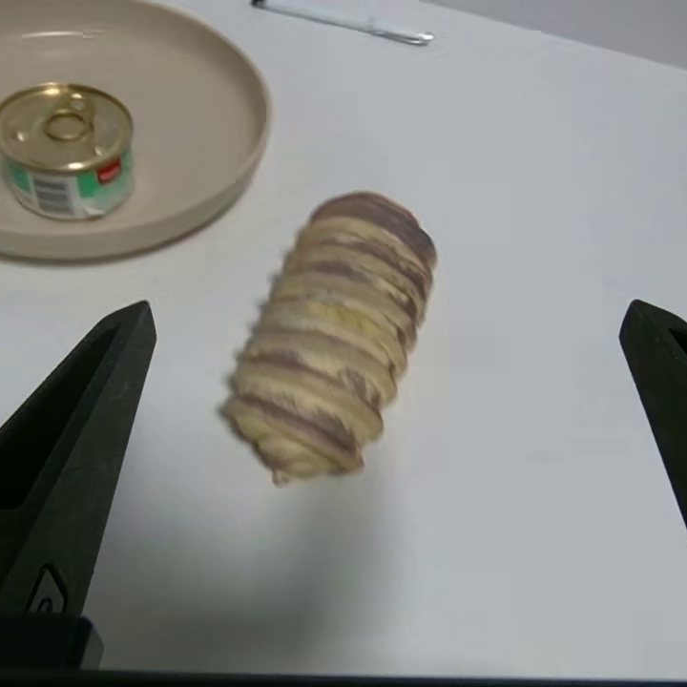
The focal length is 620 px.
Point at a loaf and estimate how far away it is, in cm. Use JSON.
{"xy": [331, 335], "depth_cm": 24.8}
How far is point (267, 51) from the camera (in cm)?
43.7
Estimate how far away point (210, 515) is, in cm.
24.3
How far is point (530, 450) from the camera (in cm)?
28.8
